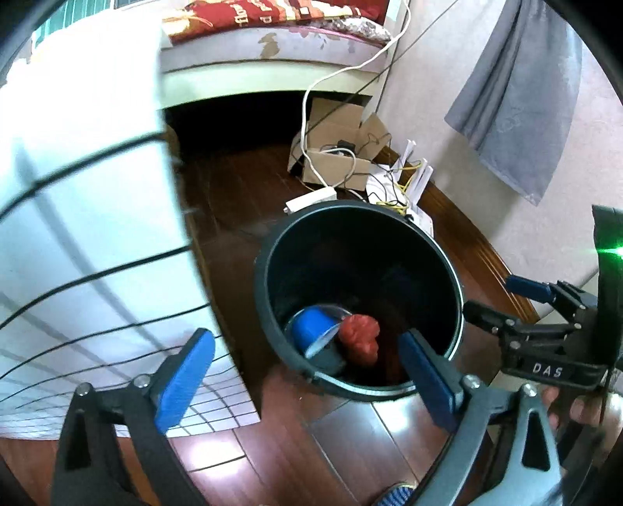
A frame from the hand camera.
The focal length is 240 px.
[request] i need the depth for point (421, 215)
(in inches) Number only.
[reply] 25
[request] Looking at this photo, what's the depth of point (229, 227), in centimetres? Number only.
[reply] 57
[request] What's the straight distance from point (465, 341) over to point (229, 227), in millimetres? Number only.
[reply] 659
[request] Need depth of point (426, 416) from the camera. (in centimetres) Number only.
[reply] 36
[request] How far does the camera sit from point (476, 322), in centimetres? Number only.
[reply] 14
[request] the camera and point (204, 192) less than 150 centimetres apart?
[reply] yep
